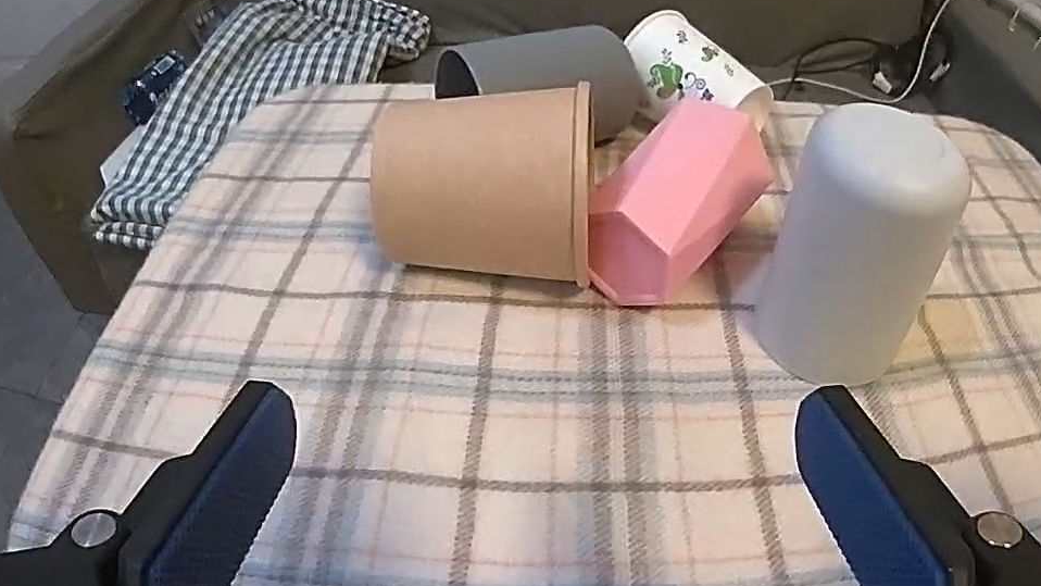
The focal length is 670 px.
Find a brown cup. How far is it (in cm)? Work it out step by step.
Position in the image: (480, 181)
Edge pixels: (370, 178), (589, 183)
Span in pixels = sqrt((589 - 370)**2 + (183 - 178)**2) = 219 px
Physical span ~ 8.9 cm
Depth = focal length * physical span / span in pixels = 670 * 8.9 / 219 = 27.2 cm
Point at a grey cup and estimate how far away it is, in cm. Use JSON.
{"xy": [577, 52], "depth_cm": 36.2}
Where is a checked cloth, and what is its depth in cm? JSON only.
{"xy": [547, 548], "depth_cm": 20.0}
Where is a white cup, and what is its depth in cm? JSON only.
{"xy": [679, 62], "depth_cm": 38.0}
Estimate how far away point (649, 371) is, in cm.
26.4
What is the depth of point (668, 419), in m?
0.244
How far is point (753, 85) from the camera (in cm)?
36.7
